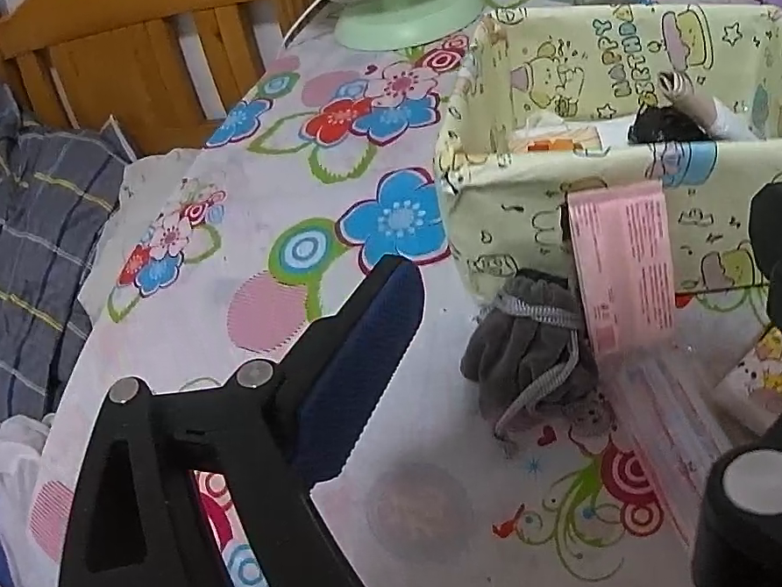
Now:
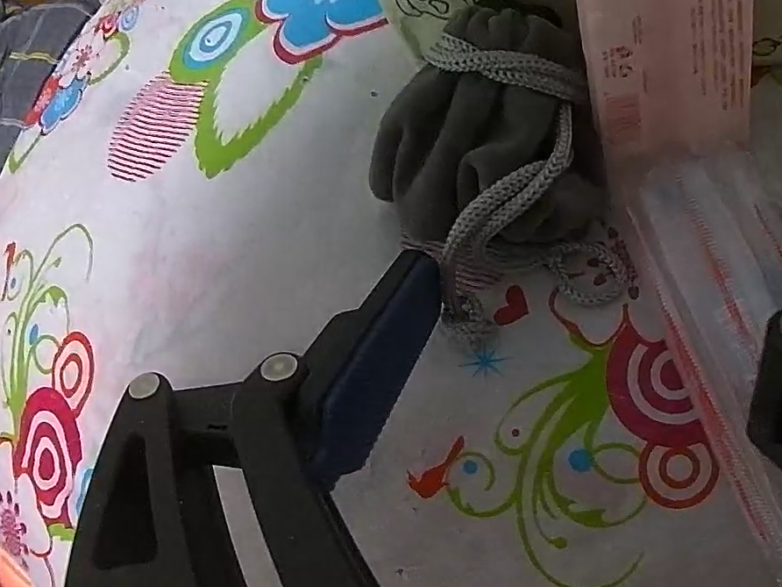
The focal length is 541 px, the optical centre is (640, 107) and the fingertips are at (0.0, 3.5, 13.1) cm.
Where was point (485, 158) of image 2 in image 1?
[533, 361]
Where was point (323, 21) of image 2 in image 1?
[395, 251]
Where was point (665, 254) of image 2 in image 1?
[633, 409]
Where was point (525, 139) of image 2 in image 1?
[553, 350]
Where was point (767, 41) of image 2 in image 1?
[690, 282]
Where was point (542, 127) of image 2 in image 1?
[561, 344]
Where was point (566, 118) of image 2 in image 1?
[575, 339]
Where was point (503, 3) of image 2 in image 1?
[537, 275]
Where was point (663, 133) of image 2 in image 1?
[627, 343]
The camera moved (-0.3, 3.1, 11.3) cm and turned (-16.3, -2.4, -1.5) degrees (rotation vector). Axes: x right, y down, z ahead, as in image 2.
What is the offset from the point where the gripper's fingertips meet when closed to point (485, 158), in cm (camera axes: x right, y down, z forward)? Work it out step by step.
In image 1: (533, 361)
Lens distortion: too large to triangulate
Depth ≈ 11.2 cm
Right of the camera = (x − centre x) × depth ÷ focal length = (485 − 640) × 11.2 ÷ 541 = -3.2 cm
Down from the camera = (y − centre y) × depth ÷ focal length = (158 − 107) × 11.2 ÷ 541 = 1.1 cm
From the fingertips = (right, down, depth) − fingertips = (-3.2, 1.1, 11.2) − (0.0, 3.5, 13.1) = (-3.2, -2.4, -1.9) cm
Between the fingers? no
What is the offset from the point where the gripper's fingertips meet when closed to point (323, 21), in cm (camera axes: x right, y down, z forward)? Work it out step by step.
In image 1: (395, 251)
Lens distortion: too large to triangulate
Depth ≈ 19.1 cm
Right of the camera ≈ -12.9 cm
Down from the camera ≈ -3.5 cm
From the fingertips = (right, down, depth) − fingertips = (-12.9, -3.5, 19.1) − (0.0, 3.5, 13.1) = (-12.9, -7.0, 6.0) cm
Between the fingers? no
